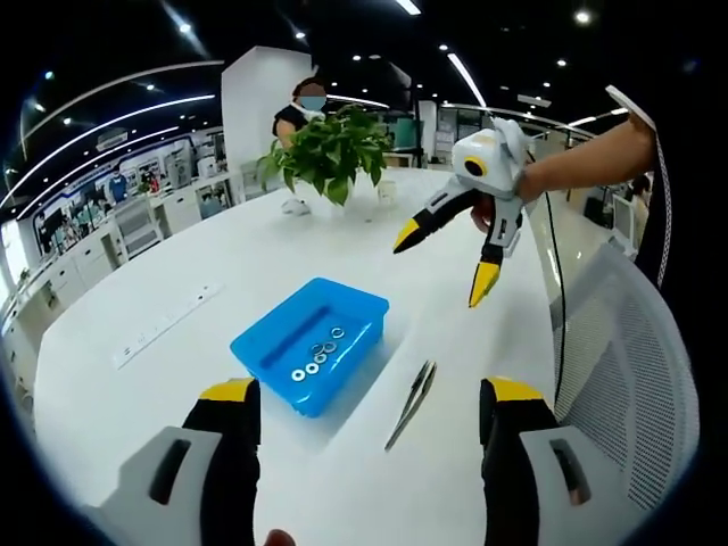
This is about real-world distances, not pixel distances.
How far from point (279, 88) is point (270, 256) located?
3593mm

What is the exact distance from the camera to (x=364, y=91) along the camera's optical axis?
13.162 feet

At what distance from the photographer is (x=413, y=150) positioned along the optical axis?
5.498 feet

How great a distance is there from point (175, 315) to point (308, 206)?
1.759 ft

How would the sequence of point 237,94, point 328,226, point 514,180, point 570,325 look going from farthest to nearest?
point 237,94 > point 328,226 > point 570,325 > point 514,180

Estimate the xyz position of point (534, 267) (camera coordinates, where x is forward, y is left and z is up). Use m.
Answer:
(0.454, -0.375, 0.014)

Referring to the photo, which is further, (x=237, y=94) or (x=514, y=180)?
(x=237, y=94)

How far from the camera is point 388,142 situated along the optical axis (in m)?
0.62

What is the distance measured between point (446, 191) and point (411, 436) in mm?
286

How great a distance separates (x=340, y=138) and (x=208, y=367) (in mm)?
553

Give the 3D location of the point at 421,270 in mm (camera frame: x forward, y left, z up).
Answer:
(458, -101, 7)

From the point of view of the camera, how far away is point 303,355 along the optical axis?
286 mm

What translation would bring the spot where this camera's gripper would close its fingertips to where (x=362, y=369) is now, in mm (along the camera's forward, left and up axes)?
(157, 12, -56)

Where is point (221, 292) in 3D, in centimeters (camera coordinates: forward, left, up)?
(40.4, 28.8, -3.7)

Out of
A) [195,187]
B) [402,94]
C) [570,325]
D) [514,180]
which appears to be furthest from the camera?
[195,187]

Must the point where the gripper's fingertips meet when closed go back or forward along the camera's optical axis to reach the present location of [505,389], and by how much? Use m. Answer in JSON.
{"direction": "back", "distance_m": 0.033}

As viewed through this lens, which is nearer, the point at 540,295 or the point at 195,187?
the point at 540,295

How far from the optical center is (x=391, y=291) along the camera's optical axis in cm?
40.3

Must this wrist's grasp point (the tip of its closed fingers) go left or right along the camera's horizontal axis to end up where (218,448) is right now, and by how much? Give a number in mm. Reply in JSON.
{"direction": "left", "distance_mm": 52}

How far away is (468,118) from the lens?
184.69 inches

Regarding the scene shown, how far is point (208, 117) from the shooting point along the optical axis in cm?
299.0

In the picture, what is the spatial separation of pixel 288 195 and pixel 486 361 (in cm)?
105.2

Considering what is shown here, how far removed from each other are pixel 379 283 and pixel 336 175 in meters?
0.34

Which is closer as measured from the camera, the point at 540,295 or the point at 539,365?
the point at 539,365

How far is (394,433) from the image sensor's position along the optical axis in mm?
200

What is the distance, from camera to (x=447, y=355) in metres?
0.28

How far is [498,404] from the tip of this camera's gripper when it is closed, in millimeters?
63
